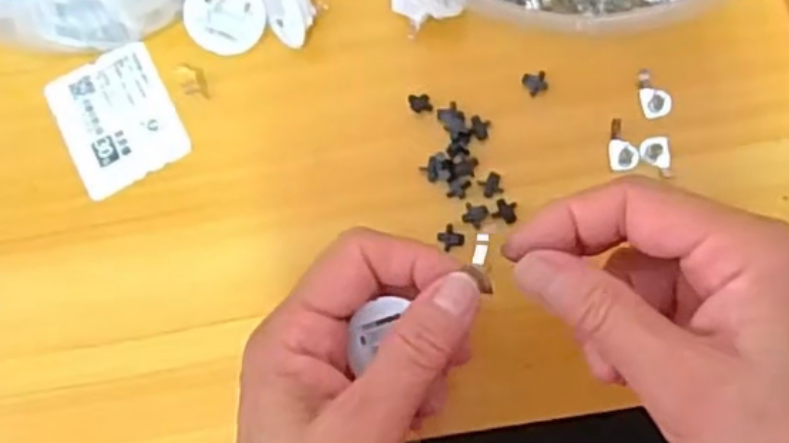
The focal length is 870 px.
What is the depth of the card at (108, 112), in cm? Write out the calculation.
Opposite edges: (86, 63), (142, 180)
Actual size ≈ 5.7 cm
Apparent size = √((142 − 86)² + (180 − 63)²) = 130 px
Distance from the camera = focal length × actual size / apparent size = 870 × 5.7 / 130 = 38.1 cm
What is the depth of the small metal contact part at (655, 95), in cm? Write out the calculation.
Opposite edges: (644, 70), (657, 120)
Actual size ≈ 2.1 cm
Apparent size = √((657 − 644)² + (120 − 70)²) = 52 px
Distance from the camera = focal length × actual size / apparent size = 870 × 2.1 / 52 = 35.1 cm
